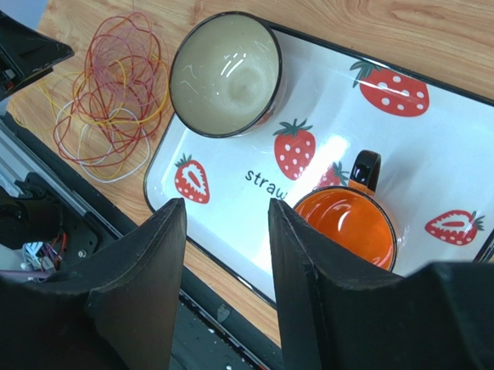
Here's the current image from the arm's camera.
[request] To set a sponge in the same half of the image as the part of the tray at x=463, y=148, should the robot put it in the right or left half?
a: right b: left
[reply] a
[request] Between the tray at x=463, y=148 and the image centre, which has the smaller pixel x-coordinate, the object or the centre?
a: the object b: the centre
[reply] b
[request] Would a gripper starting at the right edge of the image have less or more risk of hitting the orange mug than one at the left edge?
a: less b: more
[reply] b
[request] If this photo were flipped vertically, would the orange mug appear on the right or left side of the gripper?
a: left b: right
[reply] b
